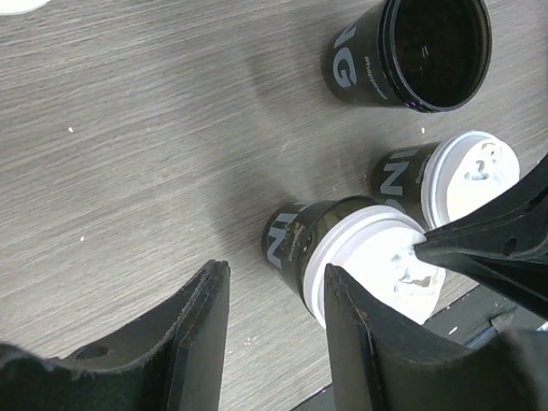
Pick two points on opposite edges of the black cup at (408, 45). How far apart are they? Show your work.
True size ≈ 8.6 cm
Edges: (375, 5), (458, 106)
Size in pixels = √((458 - 375)² + (106 - 5)²) = 131 px
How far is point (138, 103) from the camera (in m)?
0.29
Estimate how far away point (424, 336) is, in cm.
8.3
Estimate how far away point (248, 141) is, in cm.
33.1
